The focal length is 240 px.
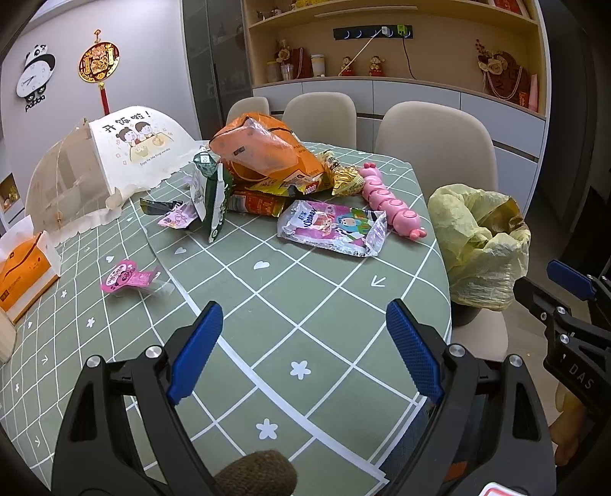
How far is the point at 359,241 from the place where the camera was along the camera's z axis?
0.221 meters

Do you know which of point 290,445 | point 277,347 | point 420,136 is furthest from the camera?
point 420,136

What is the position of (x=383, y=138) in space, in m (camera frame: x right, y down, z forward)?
(0.231, -0.304, 0.599)

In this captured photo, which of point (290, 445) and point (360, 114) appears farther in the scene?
point (360, 114)

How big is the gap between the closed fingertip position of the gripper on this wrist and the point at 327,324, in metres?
0.045

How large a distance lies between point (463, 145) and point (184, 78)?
2208 millimetres

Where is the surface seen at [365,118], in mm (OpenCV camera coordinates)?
(307, -619, 1008)

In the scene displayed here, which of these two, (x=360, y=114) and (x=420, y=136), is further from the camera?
(x=360, y=114)

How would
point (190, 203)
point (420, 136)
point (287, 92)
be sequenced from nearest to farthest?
point (190, 203) → point (420, 136) → point (287, 92)

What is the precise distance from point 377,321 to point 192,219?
22.4cm

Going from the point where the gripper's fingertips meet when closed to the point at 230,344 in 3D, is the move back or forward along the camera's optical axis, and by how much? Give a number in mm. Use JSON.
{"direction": "forward", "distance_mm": 22}

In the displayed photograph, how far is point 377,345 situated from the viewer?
0.146m

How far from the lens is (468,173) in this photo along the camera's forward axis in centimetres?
54.6

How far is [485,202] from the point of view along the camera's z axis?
0.368 meters

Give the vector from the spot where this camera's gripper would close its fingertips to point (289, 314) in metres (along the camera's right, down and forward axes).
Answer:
(-0.010, 0.020, 0.042)

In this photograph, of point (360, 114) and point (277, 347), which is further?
point (360, 114)

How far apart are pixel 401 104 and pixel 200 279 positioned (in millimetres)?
697

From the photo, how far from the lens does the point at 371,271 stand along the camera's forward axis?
20.1 centimetres

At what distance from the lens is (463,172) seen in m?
0.551

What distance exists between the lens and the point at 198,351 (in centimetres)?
8.1

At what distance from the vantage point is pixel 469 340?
41.9 cm

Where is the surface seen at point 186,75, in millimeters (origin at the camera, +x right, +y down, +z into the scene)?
(-1061, -1533, 1529)

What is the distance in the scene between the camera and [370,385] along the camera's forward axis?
0.403 ft

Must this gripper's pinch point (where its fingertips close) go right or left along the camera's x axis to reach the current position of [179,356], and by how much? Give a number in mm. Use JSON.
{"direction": "left", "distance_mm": 44}

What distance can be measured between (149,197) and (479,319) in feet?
2.694

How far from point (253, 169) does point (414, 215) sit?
0.590 feet

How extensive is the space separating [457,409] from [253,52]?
67.83 inches
